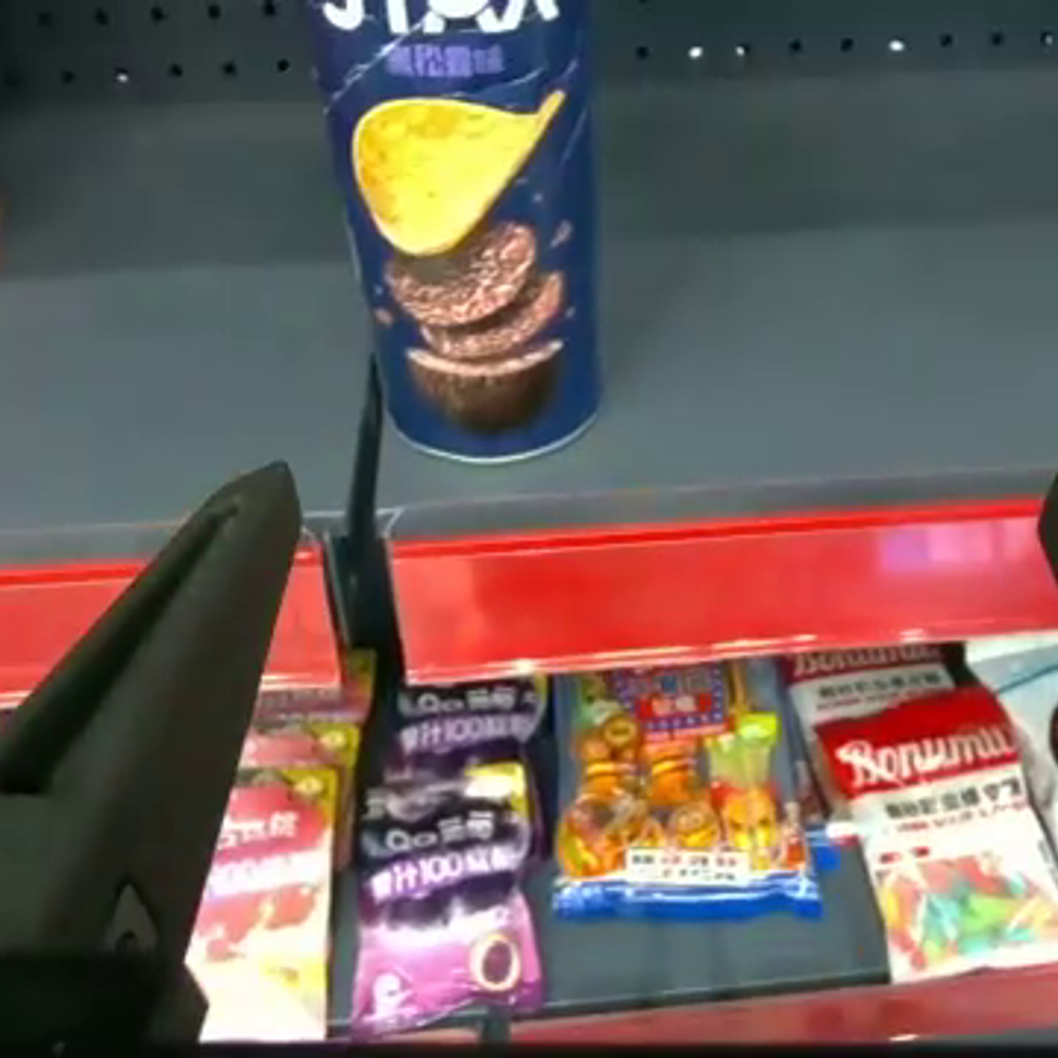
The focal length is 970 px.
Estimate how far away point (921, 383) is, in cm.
29.2
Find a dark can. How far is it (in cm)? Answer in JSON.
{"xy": [451, 74], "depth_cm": 19.5}
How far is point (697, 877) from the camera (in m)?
0.575
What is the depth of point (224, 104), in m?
0.438
